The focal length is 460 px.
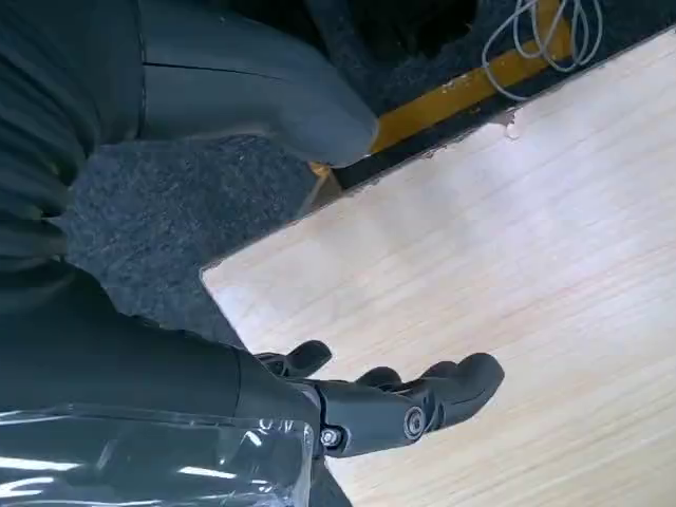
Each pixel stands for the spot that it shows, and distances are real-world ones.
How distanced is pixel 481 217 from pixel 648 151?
0.208 feet

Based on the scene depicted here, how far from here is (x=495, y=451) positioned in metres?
0.208

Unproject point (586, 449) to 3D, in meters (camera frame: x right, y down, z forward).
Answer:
(0.117, 0.093, 0.204)

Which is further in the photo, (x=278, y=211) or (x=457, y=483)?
(x=278, y=211)

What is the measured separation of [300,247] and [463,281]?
2.57 inches

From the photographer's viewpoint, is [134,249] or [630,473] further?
[134,249]

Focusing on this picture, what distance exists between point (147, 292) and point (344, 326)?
0.967 metres

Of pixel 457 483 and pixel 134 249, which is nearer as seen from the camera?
pixel 457 483

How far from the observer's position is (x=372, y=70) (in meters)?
0.782

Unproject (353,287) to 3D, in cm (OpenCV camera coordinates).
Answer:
(0.7, 1.4, 18.3)

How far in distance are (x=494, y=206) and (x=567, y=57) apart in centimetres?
70.2

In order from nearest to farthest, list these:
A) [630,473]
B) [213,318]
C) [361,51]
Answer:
1. [630,473]
2. [361,51]
3. [213,318]

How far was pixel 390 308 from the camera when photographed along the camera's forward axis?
0.185 metres

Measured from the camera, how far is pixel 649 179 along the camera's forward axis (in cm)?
15.7

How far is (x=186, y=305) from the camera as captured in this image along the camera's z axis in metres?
1.061

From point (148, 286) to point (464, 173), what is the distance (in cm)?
100.8

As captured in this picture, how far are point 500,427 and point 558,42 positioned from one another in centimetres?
71.6

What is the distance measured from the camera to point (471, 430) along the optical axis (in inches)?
8.02

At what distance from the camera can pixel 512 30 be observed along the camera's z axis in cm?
71.8

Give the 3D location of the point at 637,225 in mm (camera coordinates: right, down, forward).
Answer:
(114, -11, 164)

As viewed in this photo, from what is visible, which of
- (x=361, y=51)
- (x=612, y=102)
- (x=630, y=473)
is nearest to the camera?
(x=612, y=102)

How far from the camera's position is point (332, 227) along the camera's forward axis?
0.573ft

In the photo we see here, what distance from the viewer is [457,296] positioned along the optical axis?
18.1 centimetres
